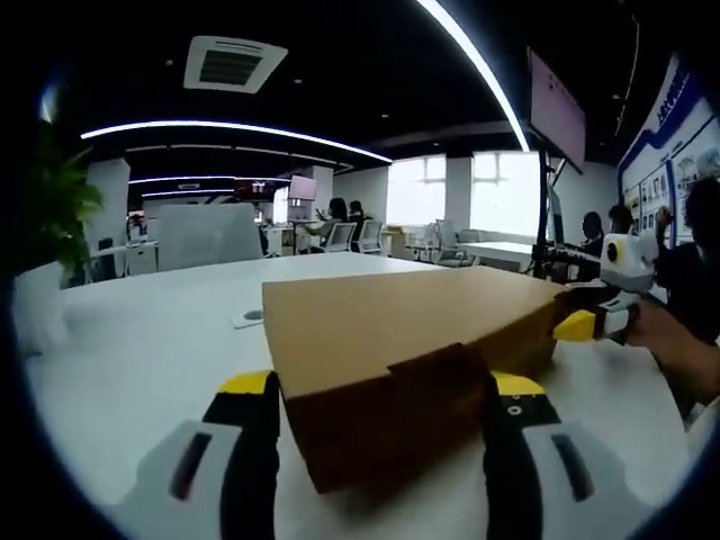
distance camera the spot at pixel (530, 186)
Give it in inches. It's roughly 145.7 in from the lens.
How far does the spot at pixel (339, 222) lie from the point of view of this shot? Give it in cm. 298.2 cm.
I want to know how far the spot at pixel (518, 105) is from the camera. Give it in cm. 230.4 cm, roughly.
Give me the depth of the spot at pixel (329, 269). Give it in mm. I'd estimate 727 mm.
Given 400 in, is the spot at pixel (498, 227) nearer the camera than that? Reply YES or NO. YES
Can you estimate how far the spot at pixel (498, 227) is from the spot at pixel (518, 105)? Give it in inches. Best guess: 98.1 in.
